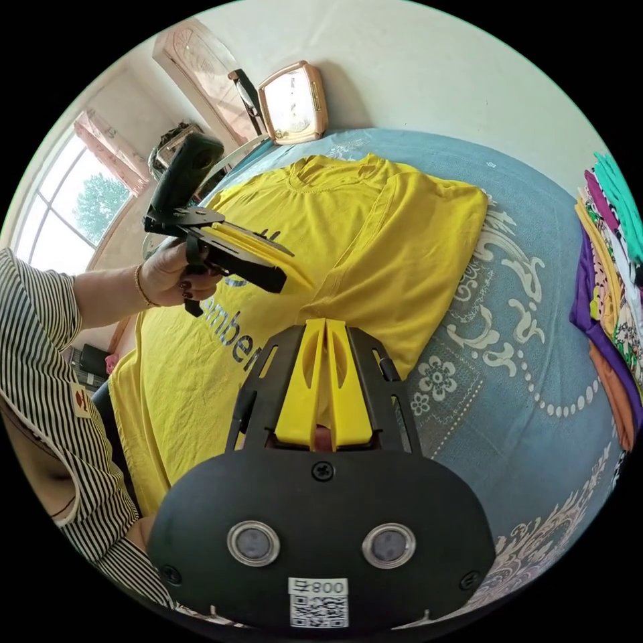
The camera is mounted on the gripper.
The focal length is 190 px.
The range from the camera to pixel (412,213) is 208 mm.
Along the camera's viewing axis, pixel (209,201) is 556 mm out.
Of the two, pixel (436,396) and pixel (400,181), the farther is pixel (400,181).
